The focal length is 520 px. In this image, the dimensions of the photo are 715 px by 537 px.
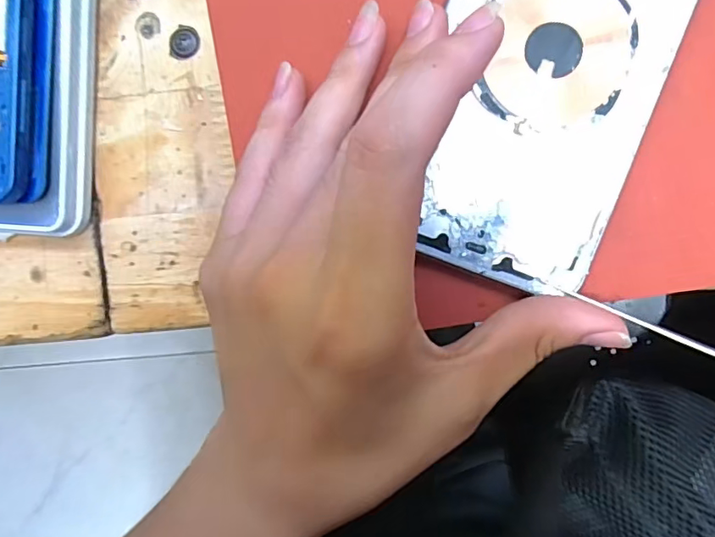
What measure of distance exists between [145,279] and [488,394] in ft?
0.444

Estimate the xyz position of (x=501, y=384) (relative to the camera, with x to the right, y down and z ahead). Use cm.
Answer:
(4.5, 3.6, 16.8)

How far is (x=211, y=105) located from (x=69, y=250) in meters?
0.081

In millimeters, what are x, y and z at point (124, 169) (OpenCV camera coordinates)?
(-91, -39, 203)

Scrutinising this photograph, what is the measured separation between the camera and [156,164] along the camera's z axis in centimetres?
20.1

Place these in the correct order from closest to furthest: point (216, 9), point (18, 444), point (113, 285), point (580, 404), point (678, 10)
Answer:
point (678, 10) → point (216, 9) → point (113, 285) → point (580, 404) → point (18, 444)

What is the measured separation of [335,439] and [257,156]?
0.094 m

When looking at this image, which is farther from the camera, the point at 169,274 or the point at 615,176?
the point at 169,274

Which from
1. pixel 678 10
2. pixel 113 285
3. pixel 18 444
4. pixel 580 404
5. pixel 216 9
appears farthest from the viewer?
pixel 18 444

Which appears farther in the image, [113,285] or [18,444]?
[18,444]

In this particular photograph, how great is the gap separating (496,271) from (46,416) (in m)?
1.180

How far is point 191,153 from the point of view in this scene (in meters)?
0.201

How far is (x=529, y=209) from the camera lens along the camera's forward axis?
17.7 cm

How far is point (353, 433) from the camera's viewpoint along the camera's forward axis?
0.150 metres

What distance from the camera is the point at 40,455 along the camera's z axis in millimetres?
1108

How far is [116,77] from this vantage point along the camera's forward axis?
0.656 ft

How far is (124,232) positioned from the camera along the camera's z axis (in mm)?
206

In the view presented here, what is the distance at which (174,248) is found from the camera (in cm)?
20.6

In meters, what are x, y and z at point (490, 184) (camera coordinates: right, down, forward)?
(0.045, -0.029, 0.178)

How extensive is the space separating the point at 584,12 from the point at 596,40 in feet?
0.033

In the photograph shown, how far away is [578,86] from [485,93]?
30 millimetres

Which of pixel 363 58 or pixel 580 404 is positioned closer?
pixel 363 58

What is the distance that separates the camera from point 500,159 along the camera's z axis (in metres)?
0.176
